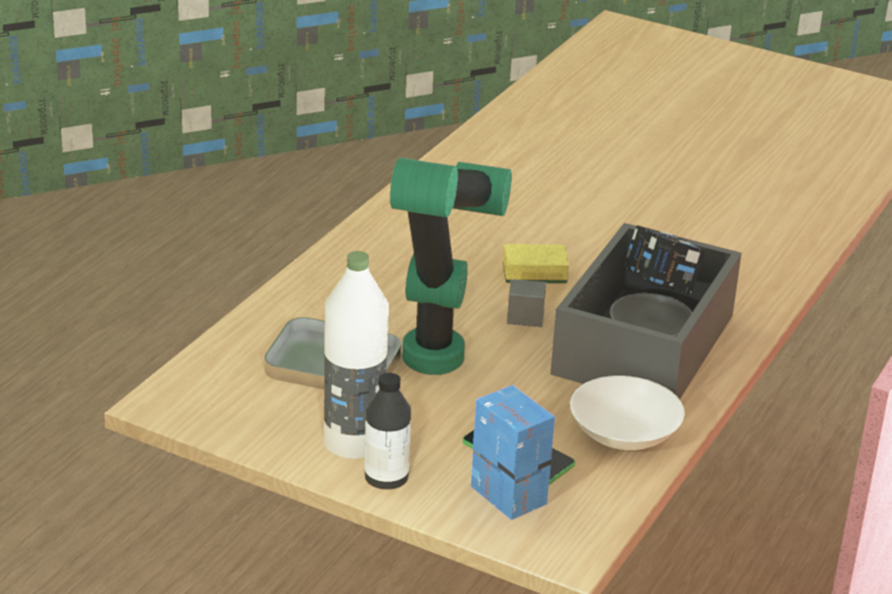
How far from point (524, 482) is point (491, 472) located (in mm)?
52

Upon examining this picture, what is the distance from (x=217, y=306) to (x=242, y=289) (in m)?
0.10

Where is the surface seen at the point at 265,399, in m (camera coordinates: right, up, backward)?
(-0.270, -0.153, -2.869)

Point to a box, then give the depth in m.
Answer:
(664, 259), 2.970 m

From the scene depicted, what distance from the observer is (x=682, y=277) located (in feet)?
9.79

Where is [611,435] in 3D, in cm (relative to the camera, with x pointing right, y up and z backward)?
(24.4, -20.4, -282.2)

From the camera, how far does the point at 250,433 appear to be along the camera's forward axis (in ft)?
9.17

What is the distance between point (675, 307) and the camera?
3082 mm

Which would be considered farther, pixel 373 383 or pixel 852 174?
pixel 852 174

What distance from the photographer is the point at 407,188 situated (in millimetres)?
2662

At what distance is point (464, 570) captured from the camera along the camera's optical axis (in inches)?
154.24

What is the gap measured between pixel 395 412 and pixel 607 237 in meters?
0.82

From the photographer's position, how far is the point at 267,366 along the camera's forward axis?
114.70 inches

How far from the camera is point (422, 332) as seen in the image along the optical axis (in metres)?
2.93

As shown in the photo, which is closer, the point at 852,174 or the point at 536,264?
the point at 536,264

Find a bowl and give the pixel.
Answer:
[626, 411]

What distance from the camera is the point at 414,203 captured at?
2670mm

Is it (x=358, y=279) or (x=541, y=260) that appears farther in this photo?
(x=541, y=260)

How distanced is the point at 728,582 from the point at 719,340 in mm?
1010
